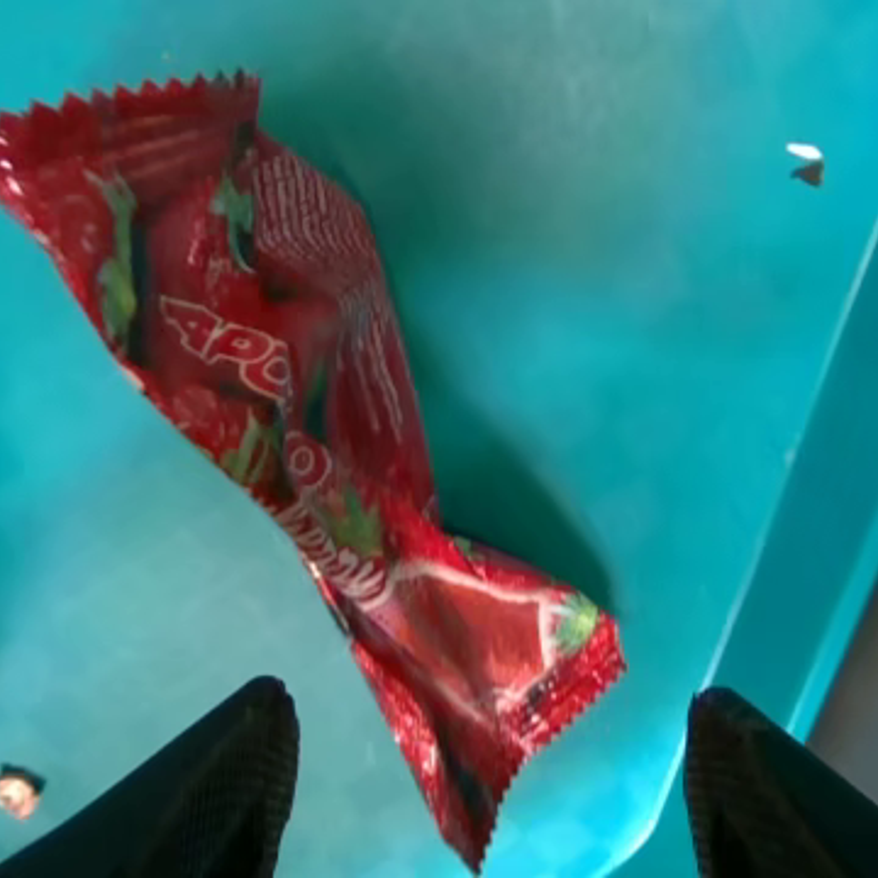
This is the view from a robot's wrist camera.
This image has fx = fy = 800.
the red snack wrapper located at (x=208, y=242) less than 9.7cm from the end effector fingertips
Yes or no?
yes
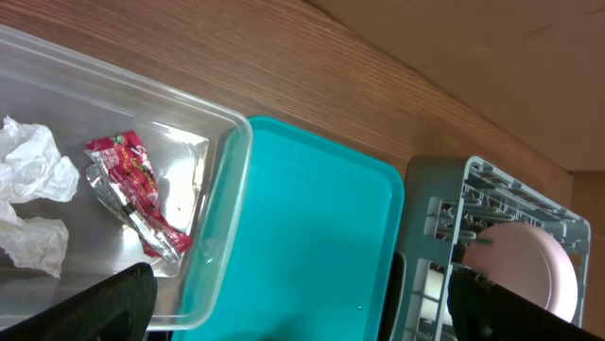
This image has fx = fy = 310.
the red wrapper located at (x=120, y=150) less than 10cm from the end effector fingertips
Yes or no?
no
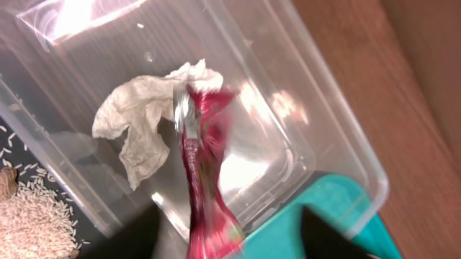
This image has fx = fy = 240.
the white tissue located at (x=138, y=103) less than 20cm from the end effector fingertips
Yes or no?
yes
